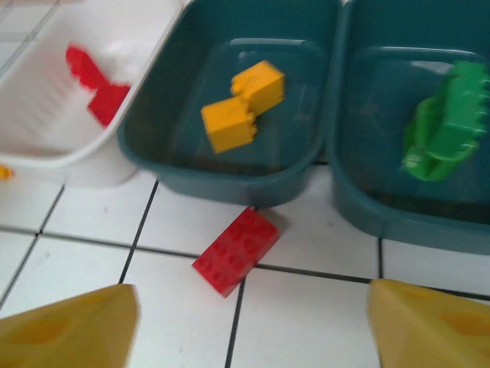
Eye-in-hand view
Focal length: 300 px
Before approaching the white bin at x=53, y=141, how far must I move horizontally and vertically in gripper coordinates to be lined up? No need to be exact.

Left: 0.22 m, down: 0.03 m.

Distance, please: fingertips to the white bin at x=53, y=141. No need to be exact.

0.34 m.

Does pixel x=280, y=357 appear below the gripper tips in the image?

Yes.

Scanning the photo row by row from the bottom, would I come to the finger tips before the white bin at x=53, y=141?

Yes.

